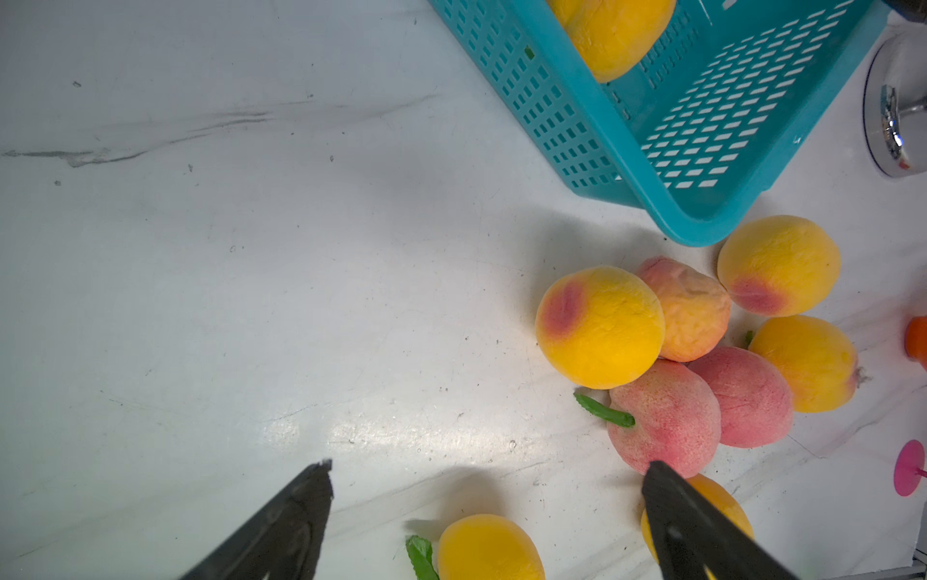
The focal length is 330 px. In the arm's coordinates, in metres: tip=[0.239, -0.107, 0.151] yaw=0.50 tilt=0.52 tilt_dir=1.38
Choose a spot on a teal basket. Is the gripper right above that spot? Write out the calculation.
Teal basket: pixel (677, 139)
Going straight down, the gripper lands at: (410, 354)
Offset right in the image: about 0.182 m
Offset up in the image: about 0.140 m
Image right, in the arm's axes = (cos(yaw), sin(yaw)) = (cos(0.50), sin(0.50)) = (0.878, 0.479)
Image up, in the arm's axes = (-sin(yaw), cos(yaw)) = (-0.479, 0.878)
Move = offset right * image right + offset up * image up = 0.182 * (0.878, 0.479) + 0.140 * (-0.479, 0.878) = (0.093, 0.210) m
Goal = tip + move = (0.239, -0.107) + (0.093, 0.210) = (0.332, 0.103) m
Length of the move = sqrt(0.093^2 + 0.210^2) = 0.230 m
Lined up (within 0.02 m)? 0.230 >= 0.02, so no
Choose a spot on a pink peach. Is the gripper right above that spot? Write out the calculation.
Pink peach: pixel (671, 401)
Going straight down, the gripper lands at: (410, 354)
Offset right in the image: about 0.163 m
Offset up in the image: about -0.029 m
Image right, in the arm's axes = (cos(yaw), sin(yaw)) = (cos(0.50), sin(0.50)) = (0.878, 0.479)
Image up, in the arm's axes = (-sin(yaw), cos(yaw)) = (-0.479, 0.878)
Move = offset right * image right + offset up * image up = 0.163 * (0.878, 0.479) + (-0.029) * (-0.479, 0.878) = (0.157, 0.053) m
Goal = tip + move = (0.239, -0.107) + (0.157, 0.053) = (0.396, -0.054) m
Length of the move = sqrt(0.157^2 + 0.053^2) = 0.166 m
Lined up (within 0.02 m)? 0.166 >= 0.02, so no
